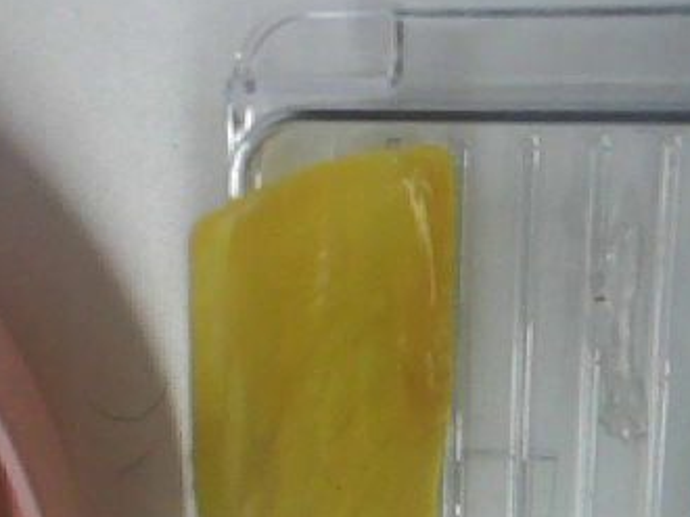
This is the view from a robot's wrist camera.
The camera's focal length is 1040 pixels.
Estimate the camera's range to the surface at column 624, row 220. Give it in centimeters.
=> 17.3
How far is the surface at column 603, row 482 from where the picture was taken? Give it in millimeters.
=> 184
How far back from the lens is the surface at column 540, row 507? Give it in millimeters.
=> 186
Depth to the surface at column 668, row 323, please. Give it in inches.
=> 6.9
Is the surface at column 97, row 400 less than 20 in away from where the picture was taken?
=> yes
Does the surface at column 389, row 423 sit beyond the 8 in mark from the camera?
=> no
